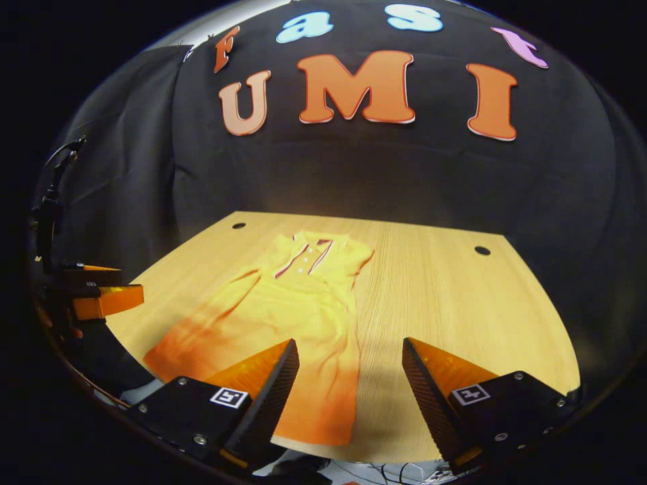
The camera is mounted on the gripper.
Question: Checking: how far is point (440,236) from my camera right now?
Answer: 61.7 cm

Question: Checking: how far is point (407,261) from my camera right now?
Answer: 49.8 cm

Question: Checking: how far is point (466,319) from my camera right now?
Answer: 29.8 cm

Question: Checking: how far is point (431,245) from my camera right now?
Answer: 56.4 cm

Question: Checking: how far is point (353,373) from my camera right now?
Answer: 23.8 cm

